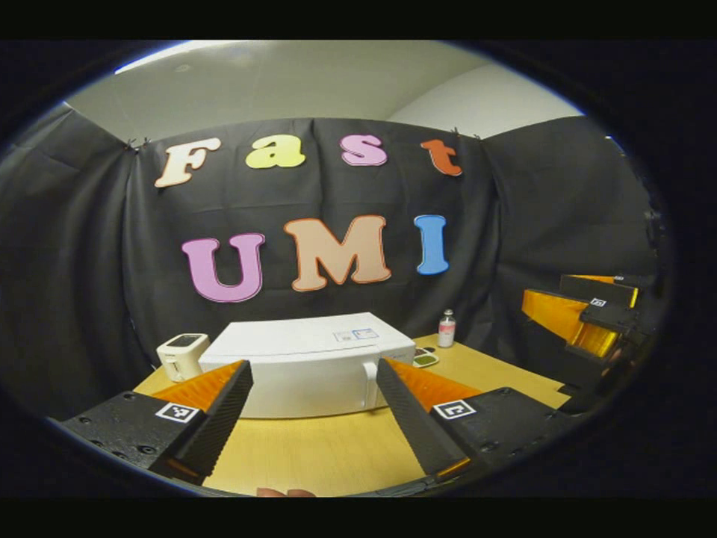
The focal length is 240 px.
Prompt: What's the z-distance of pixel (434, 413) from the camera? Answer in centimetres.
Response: ~7.6 cm

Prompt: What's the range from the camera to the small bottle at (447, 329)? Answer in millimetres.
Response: ~783 mm

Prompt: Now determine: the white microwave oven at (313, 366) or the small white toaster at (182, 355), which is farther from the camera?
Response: the small white toaster

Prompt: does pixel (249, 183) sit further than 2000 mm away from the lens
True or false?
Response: false

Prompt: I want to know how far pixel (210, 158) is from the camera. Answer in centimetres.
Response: ~67.4 cm

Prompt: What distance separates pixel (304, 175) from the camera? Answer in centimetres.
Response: ~78.0 cm

